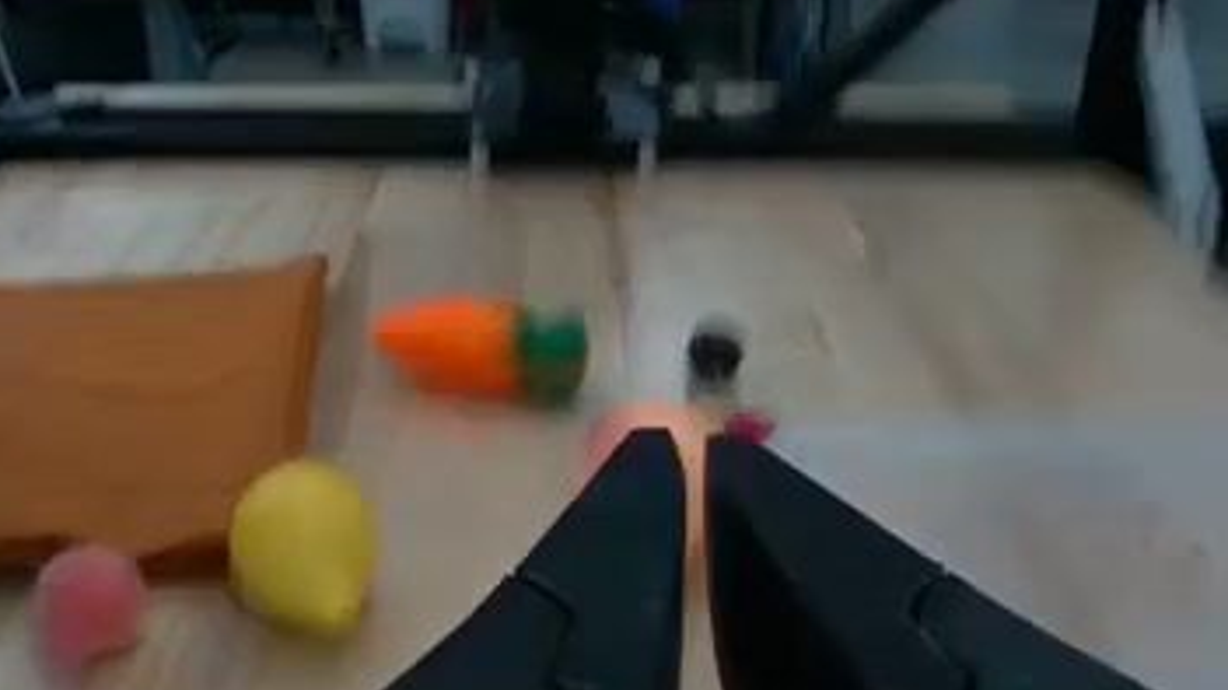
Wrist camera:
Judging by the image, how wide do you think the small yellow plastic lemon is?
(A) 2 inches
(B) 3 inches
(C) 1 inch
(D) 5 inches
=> (A)
